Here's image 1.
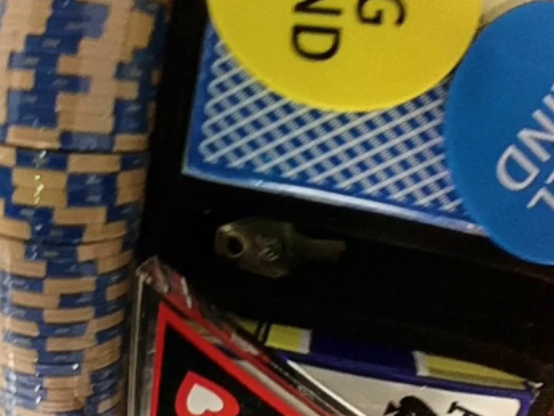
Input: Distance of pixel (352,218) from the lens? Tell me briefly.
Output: Its depth is about 9.4cm.
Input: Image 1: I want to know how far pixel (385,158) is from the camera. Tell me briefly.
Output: 8.4cm or so.
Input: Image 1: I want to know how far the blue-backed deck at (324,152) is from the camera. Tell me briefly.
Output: Depth: 8.5cm.
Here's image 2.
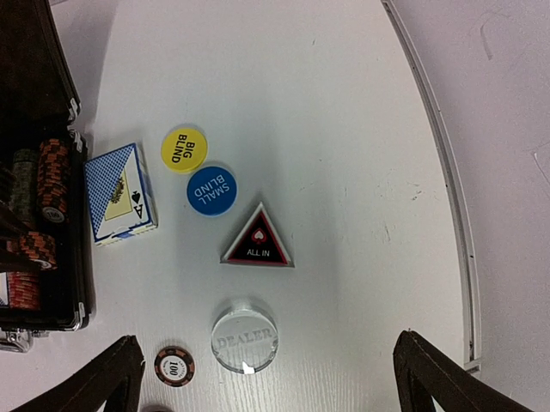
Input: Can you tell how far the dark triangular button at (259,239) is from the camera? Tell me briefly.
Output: It's roughly 27.8cm from the lens.
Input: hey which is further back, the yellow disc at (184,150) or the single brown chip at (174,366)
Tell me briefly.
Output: Looks like the yellow disc.
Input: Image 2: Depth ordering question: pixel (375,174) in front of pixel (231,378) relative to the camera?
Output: no
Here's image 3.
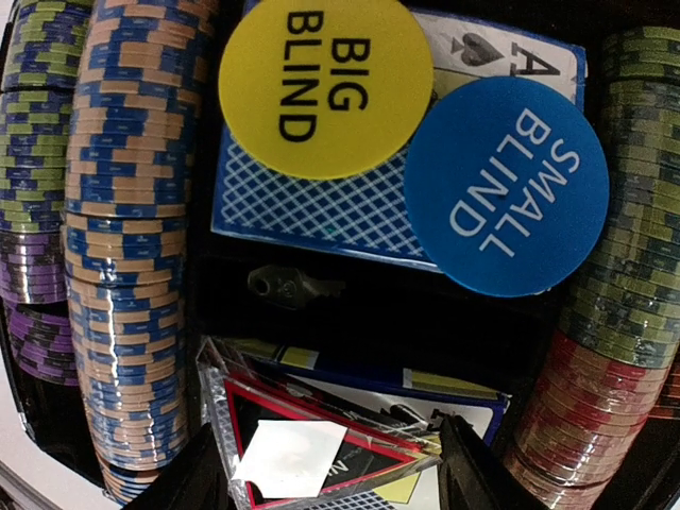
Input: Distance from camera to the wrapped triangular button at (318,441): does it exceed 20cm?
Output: no
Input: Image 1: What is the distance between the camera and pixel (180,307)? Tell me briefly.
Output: Roughly 8.8cm.
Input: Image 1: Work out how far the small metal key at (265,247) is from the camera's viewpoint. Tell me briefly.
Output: Close to 10.9cm.
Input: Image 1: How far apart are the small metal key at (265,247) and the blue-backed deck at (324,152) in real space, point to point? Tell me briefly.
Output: They're about 3.4cm apart.
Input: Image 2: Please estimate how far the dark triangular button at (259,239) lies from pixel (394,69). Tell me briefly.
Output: Best guess: 29.3cm.
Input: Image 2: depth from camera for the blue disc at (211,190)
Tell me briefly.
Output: 28.8cm from the camera.
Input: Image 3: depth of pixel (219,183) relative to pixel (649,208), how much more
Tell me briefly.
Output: That's about 2.9cm.
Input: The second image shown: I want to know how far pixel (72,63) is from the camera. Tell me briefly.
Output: It's roughly 32.7cm from the lens.
